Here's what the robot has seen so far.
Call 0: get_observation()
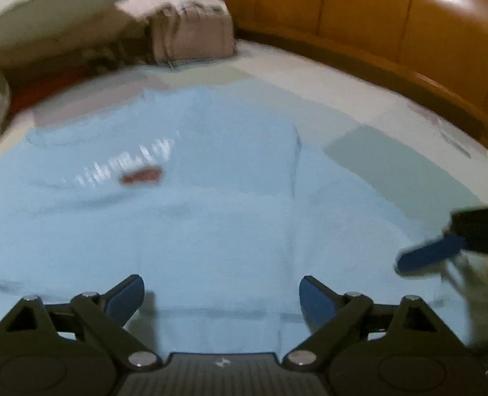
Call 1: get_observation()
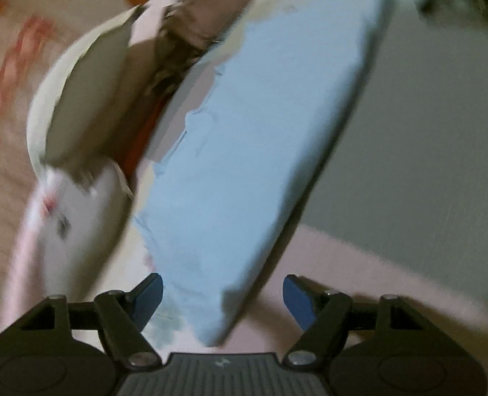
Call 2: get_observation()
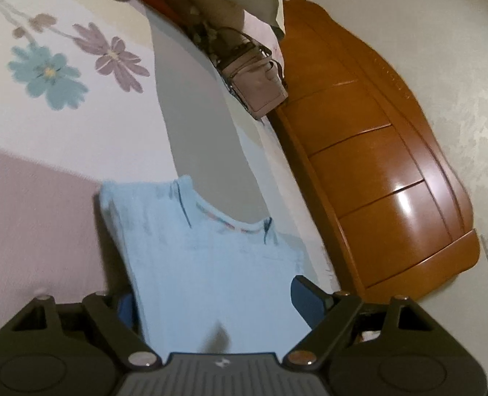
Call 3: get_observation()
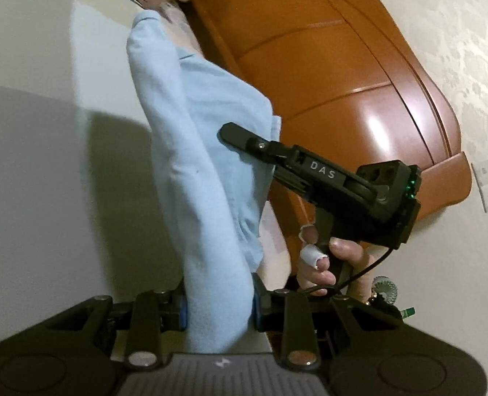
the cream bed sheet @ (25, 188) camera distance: 142 mm.
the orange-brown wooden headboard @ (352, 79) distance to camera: 646 mm.
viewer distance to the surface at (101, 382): 44 mm.
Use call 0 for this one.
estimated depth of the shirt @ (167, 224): 200 mm.
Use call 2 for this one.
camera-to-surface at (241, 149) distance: 482 mm.
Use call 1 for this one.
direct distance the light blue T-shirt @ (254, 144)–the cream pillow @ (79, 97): 447 mm.
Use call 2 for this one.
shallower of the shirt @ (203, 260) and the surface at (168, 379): The surface at (168, 379).
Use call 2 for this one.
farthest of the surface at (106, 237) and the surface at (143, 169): The surface at (143, 169).
